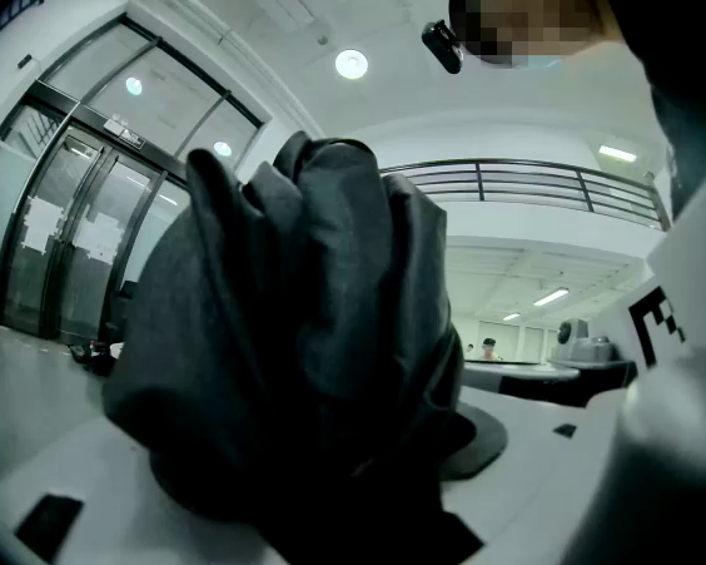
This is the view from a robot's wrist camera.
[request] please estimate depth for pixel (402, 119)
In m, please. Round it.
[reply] 3.0
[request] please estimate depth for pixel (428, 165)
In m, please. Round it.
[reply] 2.5
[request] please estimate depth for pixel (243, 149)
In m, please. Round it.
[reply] 2.7
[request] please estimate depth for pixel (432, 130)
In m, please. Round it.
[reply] 2.7
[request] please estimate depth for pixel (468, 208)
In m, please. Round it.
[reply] 2.0
